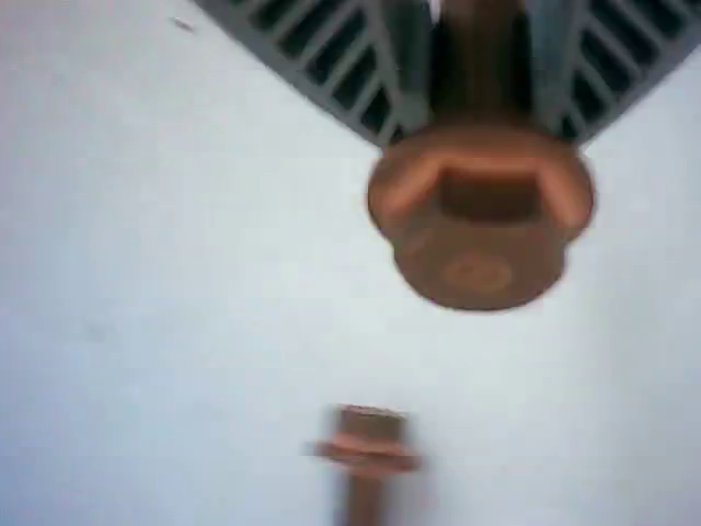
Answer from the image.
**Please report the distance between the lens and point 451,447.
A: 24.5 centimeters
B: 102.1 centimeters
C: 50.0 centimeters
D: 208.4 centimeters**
A

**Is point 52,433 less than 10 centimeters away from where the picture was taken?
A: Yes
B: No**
B

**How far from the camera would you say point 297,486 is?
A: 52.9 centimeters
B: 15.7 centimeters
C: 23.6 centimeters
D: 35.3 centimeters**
C

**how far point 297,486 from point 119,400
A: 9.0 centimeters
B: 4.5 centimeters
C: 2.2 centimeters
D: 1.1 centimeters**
A

